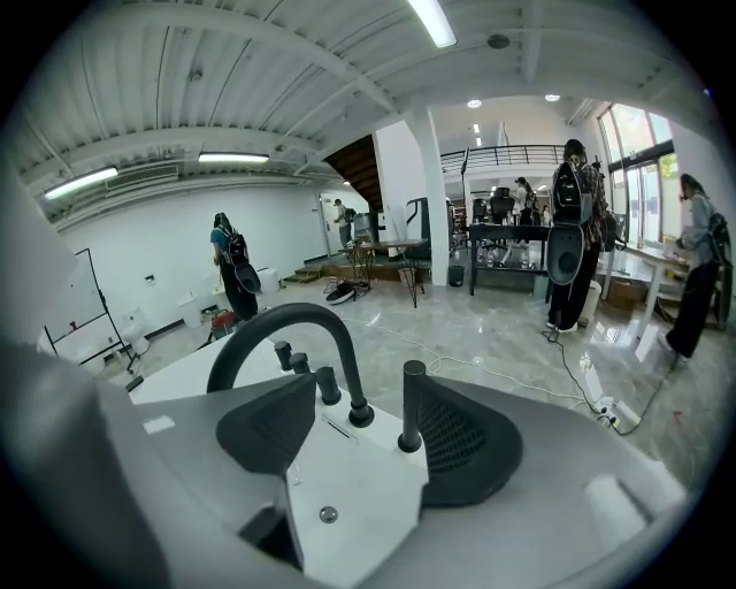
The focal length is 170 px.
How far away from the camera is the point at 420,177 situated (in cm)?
373.6

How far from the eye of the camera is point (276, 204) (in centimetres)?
408.1

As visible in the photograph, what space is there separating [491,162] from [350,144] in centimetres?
653.0

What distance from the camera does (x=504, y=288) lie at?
2.065 metres

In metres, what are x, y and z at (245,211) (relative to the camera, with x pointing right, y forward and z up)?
(-2.870, 3.487, 1.921)

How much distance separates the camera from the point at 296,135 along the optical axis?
244.8 centimetres

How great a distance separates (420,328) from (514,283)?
184.1 centimetres

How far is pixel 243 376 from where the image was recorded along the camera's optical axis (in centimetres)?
48.6

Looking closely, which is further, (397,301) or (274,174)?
(274,174)

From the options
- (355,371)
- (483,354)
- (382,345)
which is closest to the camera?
(355,371)

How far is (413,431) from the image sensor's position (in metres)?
0.238

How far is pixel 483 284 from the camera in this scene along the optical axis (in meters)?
2.303

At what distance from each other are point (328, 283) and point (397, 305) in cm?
195.3

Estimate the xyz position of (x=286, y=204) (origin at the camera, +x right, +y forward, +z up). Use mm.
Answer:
(-2164, 4303, 2410)

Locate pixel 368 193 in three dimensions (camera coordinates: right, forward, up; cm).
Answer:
(10.3, 446.5, 270.1)

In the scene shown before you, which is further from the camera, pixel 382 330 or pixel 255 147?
pixel 255 147

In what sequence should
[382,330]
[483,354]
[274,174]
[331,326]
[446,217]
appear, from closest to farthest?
[331,326], [483,354], [382,330], [446,217], [274,174]

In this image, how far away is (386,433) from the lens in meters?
0.294

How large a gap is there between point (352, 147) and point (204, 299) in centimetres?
457.9

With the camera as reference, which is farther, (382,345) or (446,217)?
(446,217)

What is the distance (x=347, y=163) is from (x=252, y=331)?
4660 millimetres

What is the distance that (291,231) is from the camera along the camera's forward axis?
14.995ft

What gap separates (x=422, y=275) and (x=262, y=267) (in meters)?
3.796
